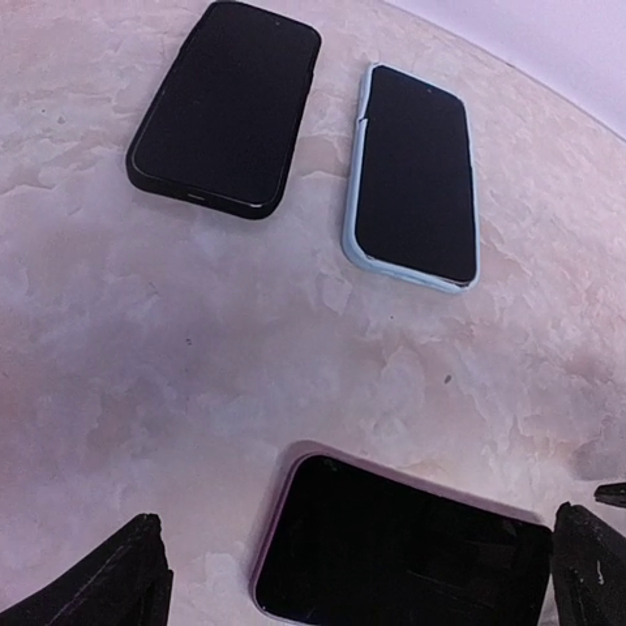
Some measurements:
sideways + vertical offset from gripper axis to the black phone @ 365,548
4 mm right / 78 mm down
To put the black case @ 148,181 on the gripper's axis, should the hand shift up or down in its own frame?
Up
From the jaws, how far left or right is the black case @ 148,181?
91 mm left
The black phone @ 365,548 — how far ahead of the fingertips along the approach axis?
52 mm
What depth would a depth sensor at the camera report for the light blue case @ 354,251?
214 mm
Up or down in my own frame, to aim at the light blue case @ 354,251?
Up
